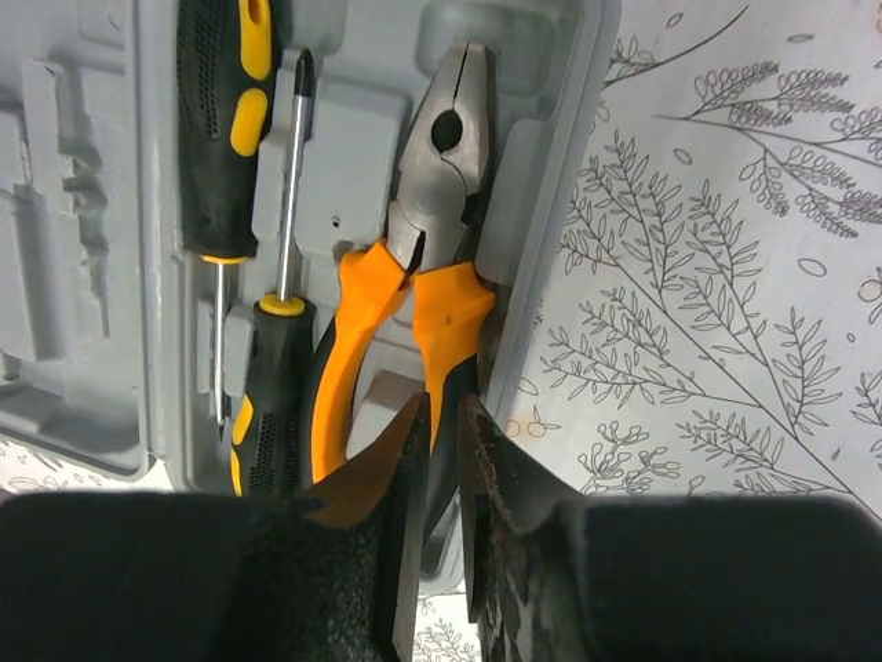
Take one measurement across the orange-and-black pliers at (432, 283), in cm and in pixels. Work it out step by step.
Physical size ≈ 4.5 cm
Edges: (340, 264), (493, 297)
Size in pixels = √((493 - 340)² + (297 - 264)²) = 157 px
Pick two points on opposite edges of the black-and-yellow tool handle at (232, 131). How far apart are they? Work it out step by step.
Physical size ≈ 2.5 cm
Edges: (179, 131), (265, 131)
Size in pixels = 265 - 179 = 86 px
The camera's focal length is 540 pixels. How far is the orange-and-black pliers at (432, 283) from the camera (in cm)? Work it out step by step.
Depth = focal length × physical size / size in pixels = 540 × 4.5 / 157 = 15.5 cm
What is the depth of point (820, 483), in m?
0.167
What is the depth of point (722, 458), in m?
0.173
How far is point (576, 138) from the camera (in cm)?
13.3
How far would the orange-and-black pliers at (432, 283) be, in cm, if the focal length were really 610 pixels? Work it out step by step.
Depth = focal length × physical size / size in pixels = 610 × 4.5 / 157 = 17.5 cm
